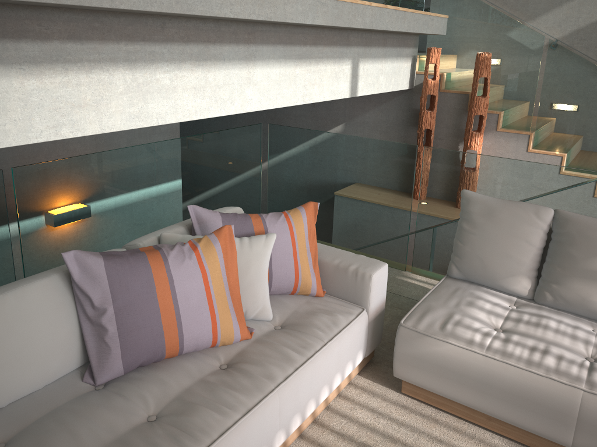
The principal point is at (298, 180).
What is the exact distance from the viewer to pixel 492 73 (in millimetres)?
5288

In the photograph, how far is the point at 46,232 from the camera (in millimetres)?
2911

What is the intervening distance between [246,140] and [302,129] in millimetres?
472

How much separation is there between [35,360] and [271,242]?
1.07 m

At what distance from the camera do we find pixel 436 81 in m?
5.38

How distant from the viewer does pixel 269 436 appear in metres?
1.93

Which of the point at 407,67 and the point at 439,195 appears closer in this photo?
the point at 439,195

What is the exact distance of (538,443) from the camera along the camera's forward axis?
7.19 feet

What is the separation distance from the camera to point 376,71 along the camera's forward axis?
486 cm

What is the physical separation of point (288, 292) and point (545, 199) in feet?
5.86

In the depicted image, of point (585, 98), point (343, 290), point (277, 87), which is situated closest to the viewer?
point (343, 290)

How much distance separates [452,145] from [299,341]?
3890 millimetres

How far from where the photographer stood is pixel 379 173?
3874 mm

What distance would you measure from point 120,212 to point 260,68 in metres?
1.31

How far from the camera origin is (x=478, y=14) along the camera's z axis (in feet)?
17.2

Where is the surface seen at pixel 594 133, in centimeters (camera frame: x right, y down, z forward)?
(280, -44, 488)

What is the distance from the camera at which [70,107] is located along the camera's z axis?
7.70ft

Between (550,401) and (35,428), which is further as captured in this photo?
(550,401)

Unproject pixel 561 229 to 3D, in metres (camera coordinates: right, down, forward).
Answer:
(1.35, 0.25, 2.63)

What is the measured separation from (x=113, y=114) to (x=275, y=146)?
1971 mm

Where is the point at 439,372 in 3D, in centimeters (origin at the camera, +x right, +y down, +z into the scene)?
(64, 88, 235)

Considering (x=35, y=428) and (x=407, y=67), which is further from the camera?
(x=407, y=67)

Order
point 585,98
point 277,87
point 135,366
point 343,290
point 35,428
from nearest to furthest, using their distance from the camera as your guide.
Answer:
point 35,428, point 135,366, point 343,290, point 277,87, point 585,98
